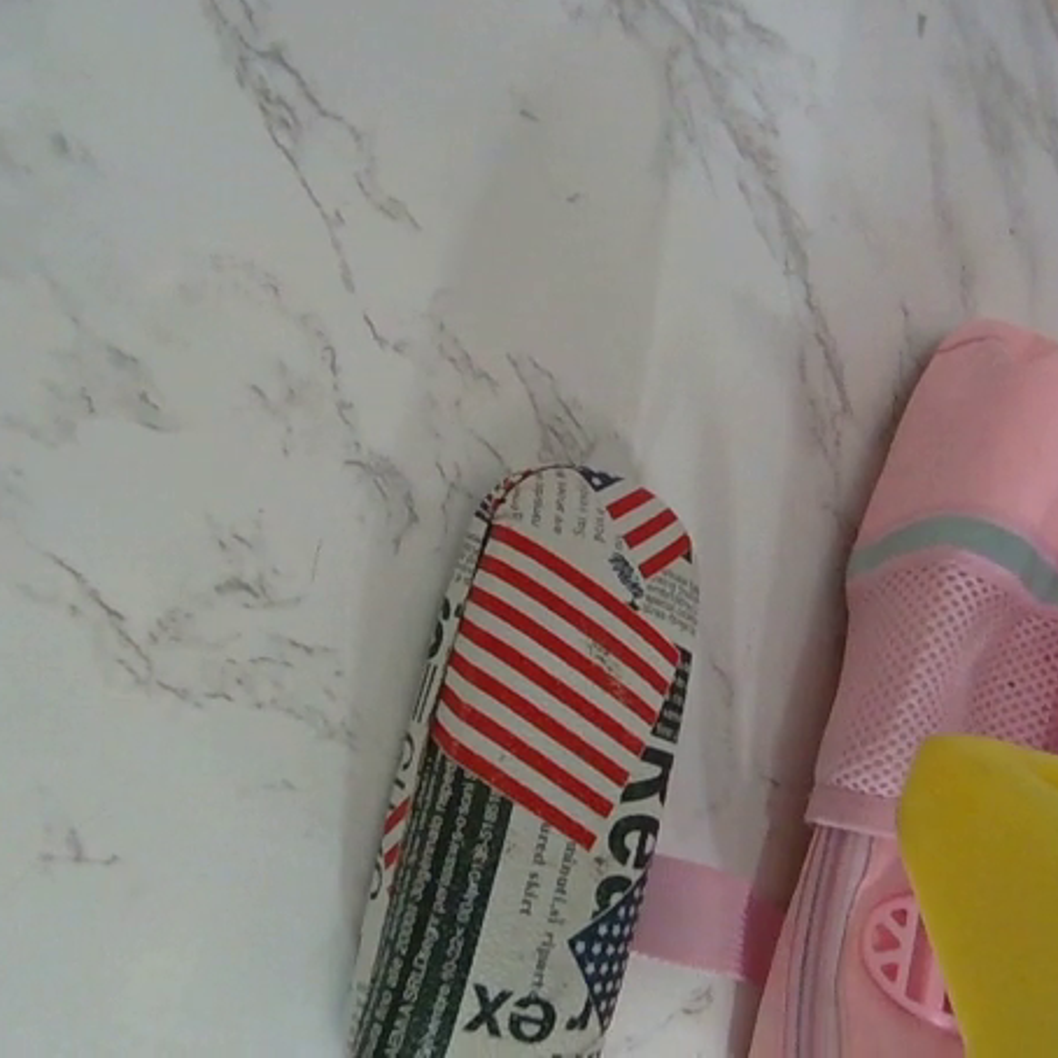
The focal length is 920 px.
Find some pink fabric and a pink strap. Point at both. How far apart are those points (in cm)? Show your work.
Pink fabric: at (1012, 586), depth ≈ 25.2 cm
Pink strap: at (702, 919), depth ≈ 26.2 cm
Offset across the image ≈ 12.8 cm
Depth offset = 26.2 − 25.2 = 1.0 cm
Distance = √(offset across the image² + depth offset²) = √(12.8² + 1.0²) = 12.8 cm
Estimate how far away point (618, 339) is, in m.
0.26
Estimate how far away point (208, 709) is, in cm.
19.6
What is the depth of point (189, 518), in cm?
19.5
